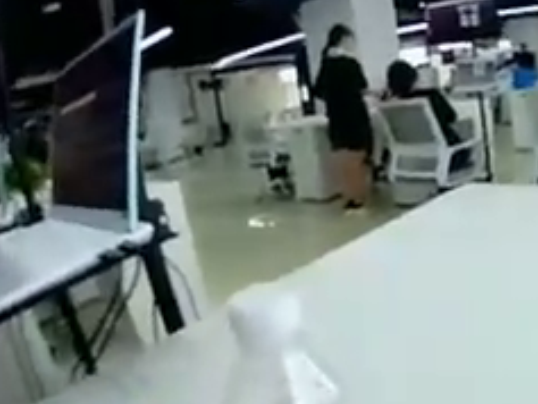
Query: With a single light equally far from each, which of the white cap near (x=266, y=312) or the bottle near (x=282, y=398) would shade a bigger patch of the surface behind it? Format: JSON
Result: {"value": "the bottle"}
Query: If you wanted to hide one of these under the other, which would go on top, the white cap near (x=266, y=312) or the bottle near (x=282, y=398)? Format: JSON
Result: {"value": "the bottle"}
